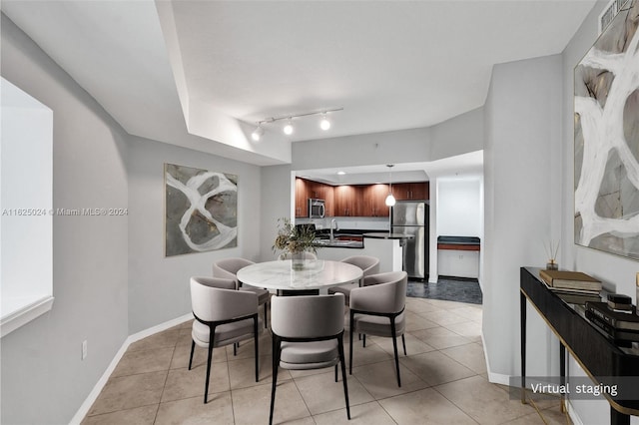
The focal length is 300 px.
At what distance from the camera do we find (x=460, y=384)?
2.49 m

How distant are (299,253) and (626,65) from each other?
2.66 metres

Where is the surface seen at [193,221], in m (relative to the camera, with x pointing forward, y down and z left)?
(4.05, 0.13, 1.70)

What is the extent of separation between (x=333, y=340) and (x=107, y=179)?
2.39 metres

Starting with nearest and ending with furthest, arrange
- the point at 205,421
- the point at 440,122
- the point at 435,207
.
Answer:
1. the point at 205,421
2. the point at 440,122
3. the point at 435,207

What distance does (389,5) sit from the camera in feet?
5.83

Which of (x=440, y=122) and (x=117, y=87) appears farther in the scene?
(x=440, y=122)

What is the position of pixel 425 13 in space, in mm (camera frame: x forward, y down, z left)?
(1851, -1224, -654)

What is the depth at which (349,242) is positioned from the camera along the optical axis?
17.7ft

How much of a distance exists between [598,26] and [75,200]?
11.4 feet

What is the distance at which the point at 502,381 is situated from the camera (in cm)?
250

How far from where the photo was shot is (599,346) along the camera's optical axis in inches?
39.9

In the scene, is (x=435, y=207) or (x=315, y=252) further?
(x=435, y=207)

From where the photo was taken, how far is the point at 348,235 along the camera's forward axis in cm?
737

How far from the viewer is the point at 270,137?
15.4ft

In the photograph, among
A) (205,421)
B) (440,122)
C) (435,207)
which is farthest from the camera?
(435,207)

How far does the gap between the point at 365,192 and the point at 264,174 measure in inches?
113

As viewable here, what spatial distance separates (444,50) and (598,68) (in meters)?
0.96

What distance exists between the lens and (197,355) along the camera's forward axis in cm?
301

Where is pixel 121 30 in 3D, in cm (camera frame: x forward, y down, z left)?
(147, -89, 97)

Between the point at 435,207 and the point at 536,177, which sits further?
the point at 435,207

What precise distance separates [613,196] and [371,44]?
171 cm

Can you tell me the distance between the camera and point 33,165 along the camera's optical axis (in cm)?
179
